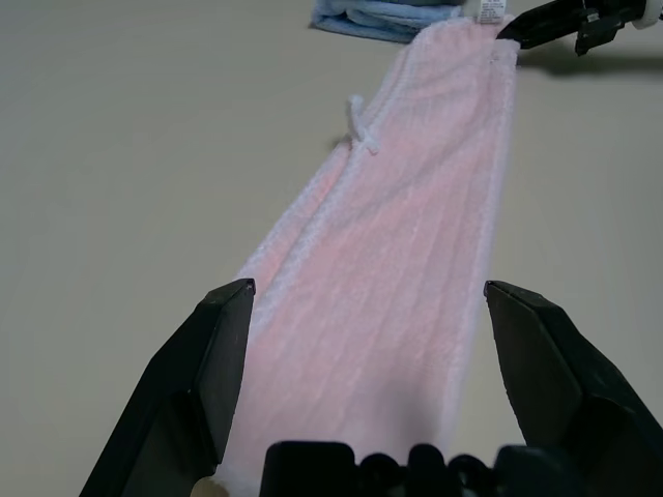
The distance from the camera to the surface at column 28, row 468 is one hundred seventy millimetres.
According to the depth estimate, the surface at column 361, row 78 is four hundred eight millimetres from the camera.
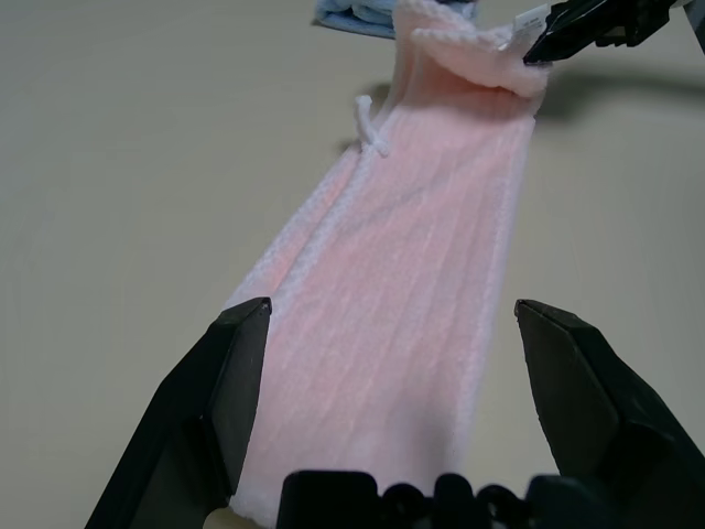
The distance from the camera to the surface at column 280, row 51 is four hundred fifty-three millimetres.
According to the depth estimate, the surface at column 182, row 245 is two hundred fifty-nine millimetres from the camera.
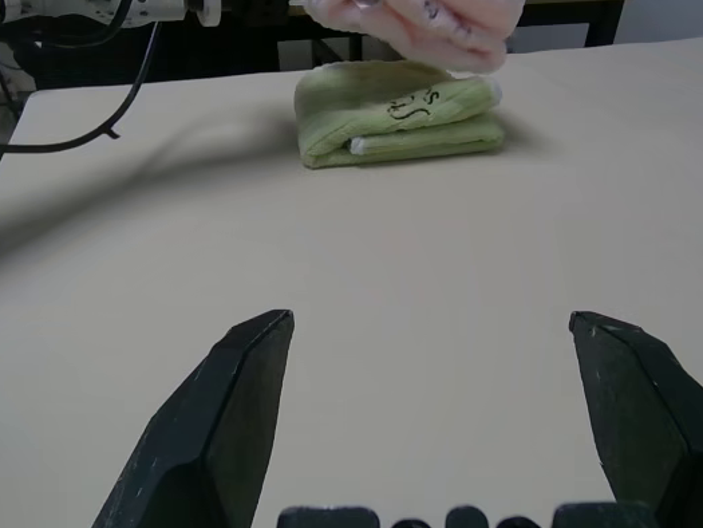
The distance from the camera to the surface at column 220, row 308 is two hundred ninety-two millimetres.
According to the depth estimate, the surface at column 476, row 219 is three hundred seventy-seven millimetres from the camera.
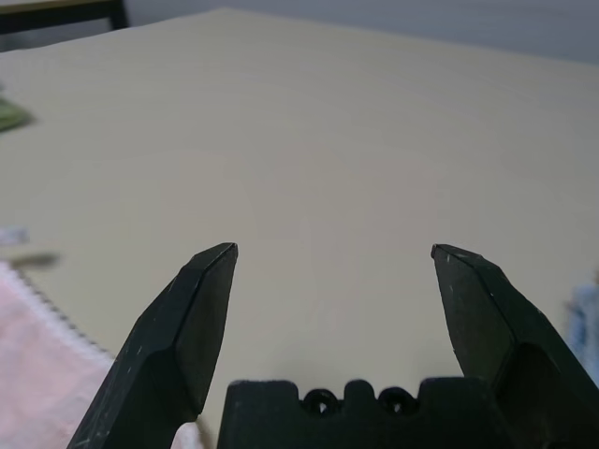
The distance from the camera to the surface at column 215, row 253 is one hundred twelve millimetres.
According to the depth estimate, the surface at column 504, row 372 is eighty-one millimetres from the camera.
